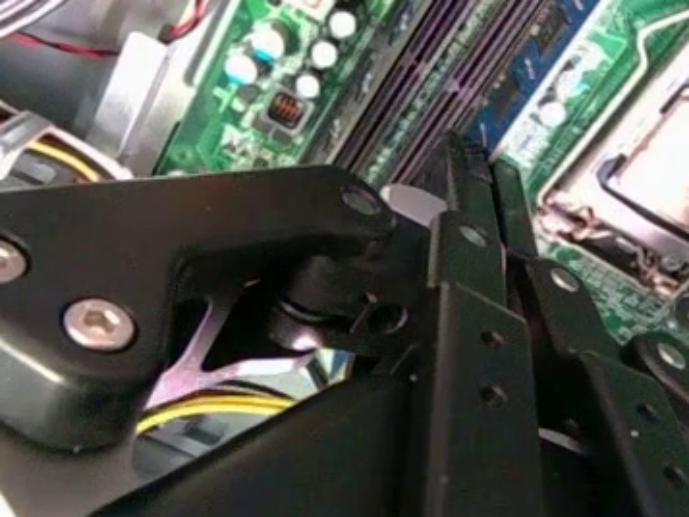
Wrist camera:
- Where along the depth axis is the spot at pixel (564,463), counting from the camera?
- 9.1 cm
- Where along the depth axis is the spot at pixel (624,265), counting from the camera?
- 21.0 cm
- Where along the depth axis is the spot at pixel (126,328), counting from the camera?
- 7.7 cm
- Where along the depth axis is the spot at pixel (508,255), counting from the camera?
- 13.7 cm
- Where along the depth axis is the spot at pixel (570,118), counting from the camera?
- 19.1 cm
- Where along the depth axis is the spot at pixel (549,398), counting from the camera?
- 10.7 cm
